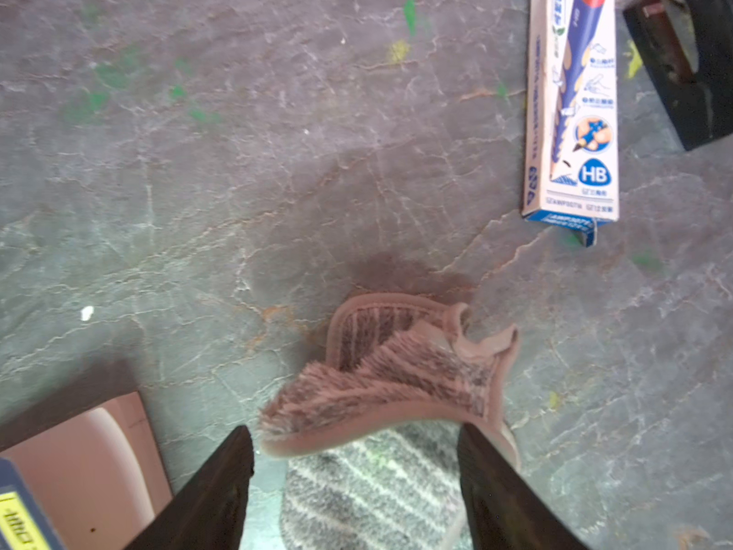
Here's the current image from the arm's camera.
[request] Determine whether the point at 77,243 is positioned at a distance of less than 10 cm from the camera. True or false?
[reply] false
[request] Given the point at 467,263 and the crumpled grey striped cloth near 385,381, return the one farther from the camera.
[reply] the point at 467,263
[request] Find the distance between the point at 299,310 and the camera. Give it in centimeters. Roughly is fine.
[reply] about 17 cm
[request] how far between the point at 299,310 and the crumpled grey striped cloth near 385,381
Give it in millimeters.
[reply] about 68 mm
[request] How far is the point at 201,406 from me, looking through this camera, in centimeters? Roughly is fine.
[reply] about 16 cm
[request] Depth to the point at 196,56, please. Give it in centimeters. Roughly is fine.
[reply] about 19 cm
